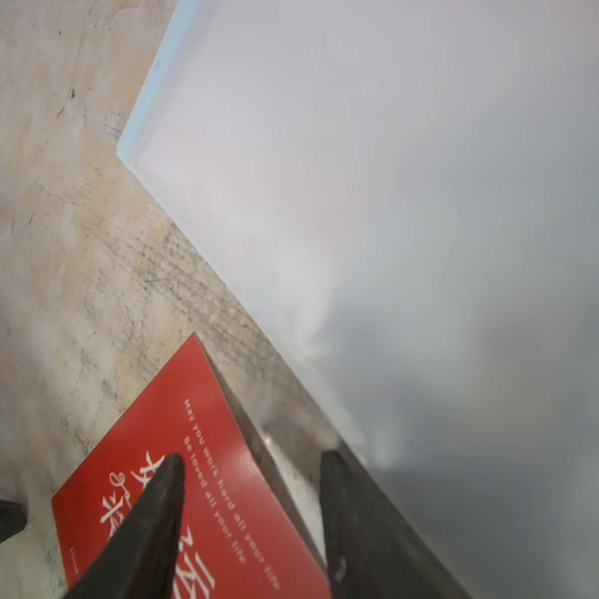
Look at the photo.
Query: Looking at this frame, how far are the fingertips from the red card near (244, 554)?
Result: Estimated at 4 cm.
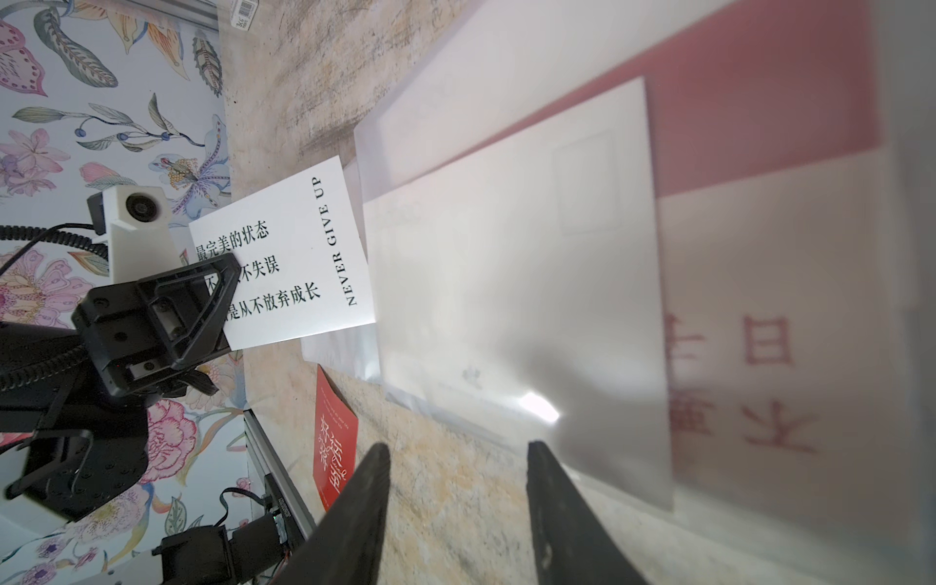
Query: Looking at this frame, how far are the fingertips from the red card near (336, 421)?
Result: Estimated at 25 cm.
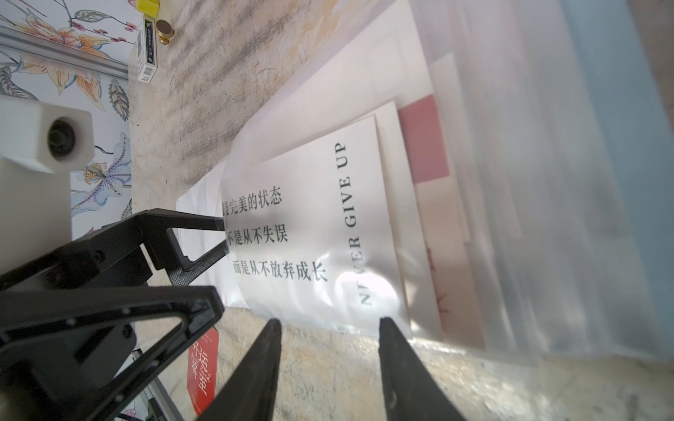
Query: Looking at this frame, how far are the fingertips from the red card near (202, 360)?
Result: Estimated at 33 cm.
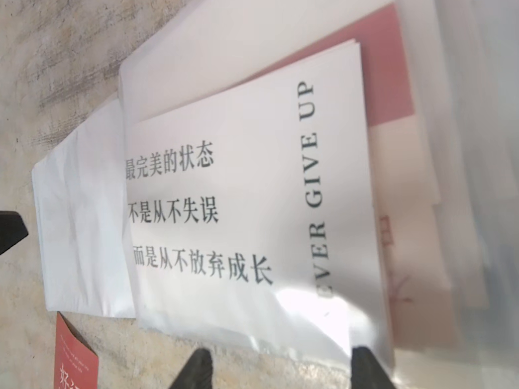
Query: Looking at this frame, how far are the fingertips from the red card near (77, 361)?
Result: Estimated at 31 cm.
